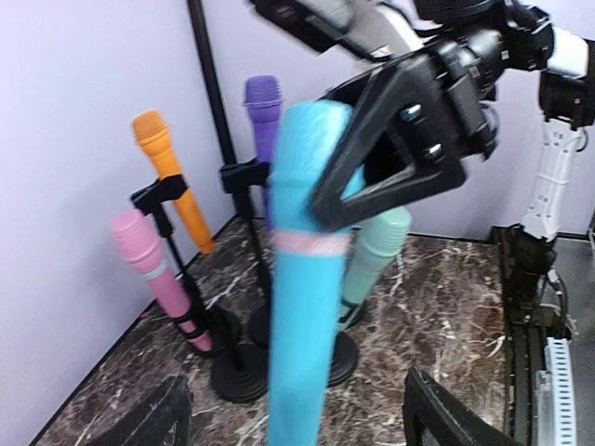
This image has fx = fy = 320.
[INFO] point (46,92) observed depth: 406 millimeters
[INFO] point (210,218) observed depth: 870 millimeters
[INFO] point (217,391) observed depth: 451 millimeters
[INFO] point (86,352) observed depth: 523 millimeters
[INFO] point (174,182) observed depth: 409 millimeters
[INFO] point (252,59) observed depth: 730 millimeters
